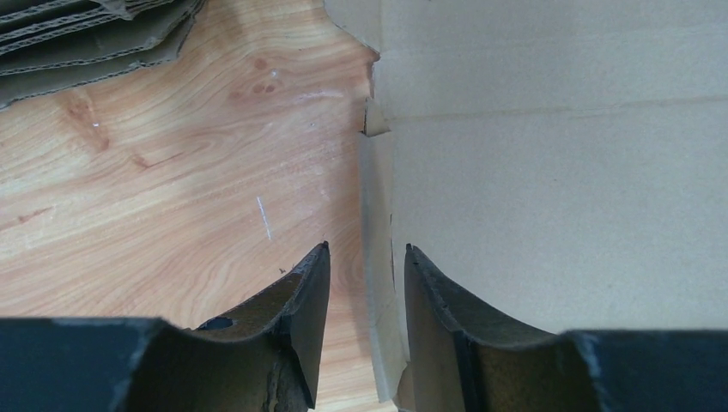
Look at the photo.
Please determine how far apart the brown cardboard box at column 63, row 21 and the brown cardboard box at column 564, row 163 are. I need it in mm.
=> 194mm
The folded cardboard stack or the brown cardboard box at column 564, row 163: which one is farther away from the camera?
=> the brown cardboard box
